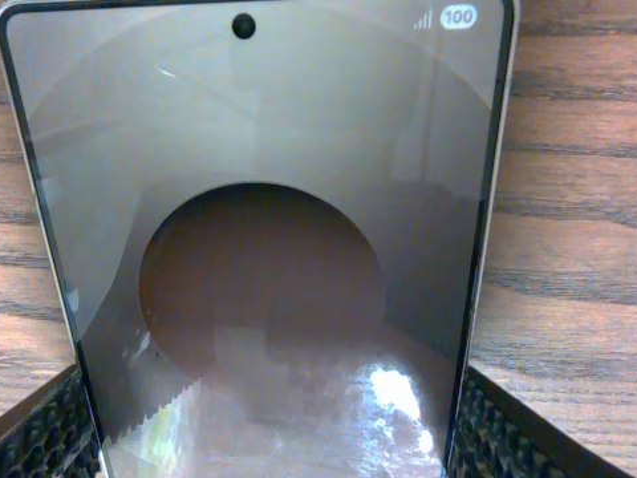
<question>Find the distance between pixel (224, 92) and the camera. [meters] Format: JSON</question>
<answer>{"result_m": 0.069}</answer>
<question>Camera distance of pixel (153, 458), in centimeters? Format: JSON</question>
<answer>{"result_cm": 9.7}</answer>
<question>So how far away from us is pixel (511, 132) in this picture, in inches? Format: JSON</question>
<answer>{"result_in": 3.1}</answer>
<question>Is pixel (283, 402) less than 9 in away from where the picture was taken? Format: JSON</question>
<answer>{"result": true}</answer>
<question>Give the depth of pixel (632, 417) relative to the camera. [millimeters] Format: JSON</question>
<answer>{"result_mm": 105}</answer>
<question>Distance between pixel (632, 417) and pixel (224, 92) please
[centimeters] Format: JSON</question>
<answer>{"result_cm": 11.5}</answer>
